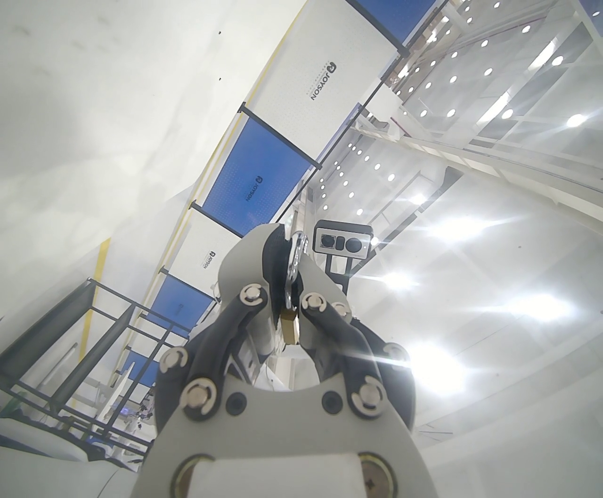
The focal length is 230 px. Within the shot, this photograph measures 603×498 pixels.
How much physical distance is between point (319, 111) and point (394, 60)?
920 mm

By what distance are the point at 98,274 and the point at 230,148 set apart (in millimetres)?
2048

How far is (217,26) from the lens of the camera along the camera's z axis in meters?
0.20

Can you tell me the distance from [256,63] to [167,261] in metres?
4.51

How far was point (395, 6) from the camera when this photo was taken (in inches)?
77.49

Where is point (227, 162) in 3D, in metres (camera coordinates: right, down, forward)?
(-0.871, -1.170, 3.018)

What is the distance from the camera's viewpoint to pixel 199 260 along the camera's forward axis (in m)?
4.11

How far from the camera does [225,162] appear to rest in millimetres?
3029

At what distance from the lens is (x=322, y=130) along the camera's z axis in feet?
8.68

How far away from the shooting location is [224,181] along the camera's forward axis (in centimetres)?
318.3

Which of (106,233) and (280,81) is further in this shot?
(280,81)

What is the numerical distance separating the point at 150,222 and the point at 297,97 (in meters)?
2.15

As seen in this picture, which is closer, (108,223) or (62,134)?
(62,134)

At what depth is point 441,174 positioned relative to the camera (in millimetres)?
6179

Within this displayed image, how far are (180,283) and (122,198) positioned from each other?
468.6cm

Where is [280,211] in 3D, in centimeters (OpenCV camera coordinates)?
(-17.2, -54.9, 333.4)

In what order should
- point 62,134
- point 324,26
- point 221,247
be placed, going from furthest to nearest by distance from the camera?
1. point 221,247
2. point 324,26
3. point 62,134

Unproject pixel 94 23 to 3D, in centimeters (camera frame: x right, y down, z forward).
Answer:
(-10.1, -11.5, 9.8)

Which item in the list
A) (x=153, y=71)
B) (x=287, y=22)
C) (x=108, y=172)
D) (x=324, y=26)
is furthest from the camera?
(x=324, y=26)

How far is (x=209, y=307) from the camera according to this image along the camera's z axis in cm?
478.1

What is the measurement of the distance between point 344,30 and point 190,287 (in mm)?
4557

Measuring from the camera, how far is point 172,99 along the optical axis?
0.711ft

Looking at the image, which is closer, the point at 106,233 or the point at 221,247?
the point at 106,233
